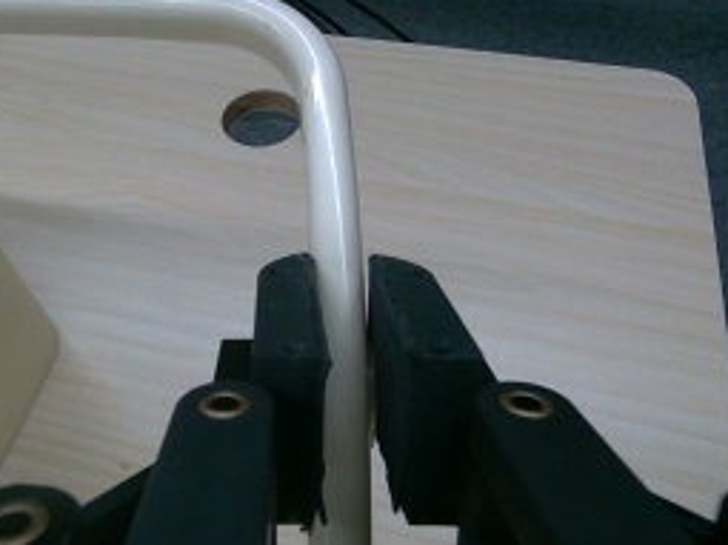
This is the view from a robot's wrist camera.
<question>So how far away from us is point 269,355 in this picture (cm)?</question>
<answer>7.3 cm</answer>
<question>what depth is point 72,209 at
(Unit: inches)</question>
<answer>13.1 in</answer>
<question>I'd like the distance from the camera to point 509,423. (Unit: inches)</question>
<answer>2.7 in</answer>
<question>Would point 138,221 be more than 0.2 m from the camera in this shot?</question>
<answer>yes</answer>
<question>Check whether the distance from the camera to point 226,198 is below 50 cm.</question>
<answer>yes</answer>
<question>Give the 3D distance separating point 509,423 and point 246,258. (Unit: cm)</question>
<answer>26.4 cm</answer>
